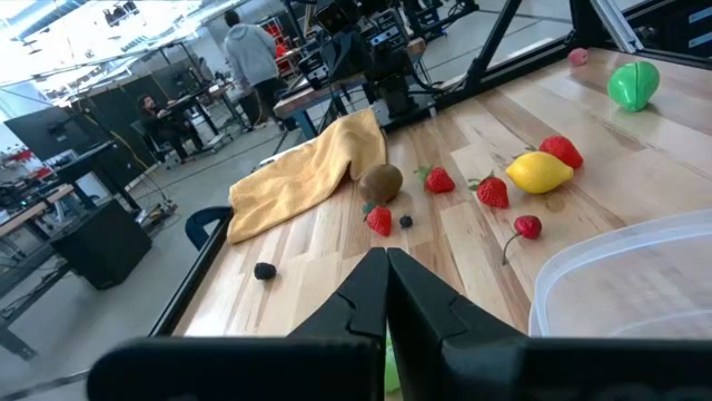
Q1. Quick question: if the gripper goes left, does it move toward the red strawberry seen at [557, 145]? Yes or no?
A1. no

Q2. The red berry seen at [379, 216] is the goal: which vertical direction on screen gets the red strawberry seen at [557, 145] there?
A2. down

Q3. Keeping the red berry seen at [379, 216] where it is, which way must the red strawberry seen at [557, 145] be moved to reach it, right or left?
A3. left

